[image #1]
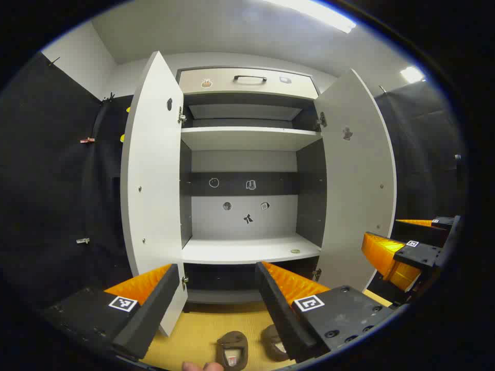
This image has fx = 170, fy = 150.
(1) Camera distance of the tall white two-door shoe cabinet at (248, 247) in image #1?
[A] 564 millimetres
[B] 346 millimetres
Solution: A
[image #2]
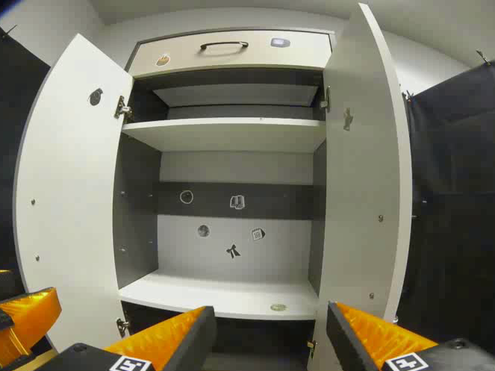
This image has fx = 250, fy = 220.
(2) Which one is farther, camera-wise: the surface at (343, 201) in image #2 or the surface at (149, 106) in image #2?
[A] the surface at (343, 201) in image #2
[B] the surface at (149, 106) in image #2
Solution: B
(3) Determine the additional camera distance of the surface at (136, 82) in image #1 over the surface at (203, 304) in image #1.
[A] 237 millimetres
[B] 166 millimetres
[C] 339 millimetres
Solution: C
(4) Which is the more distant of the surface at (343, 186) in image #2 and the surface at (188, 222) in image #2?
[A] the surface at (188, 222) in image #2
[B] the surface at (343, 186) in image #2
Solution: A
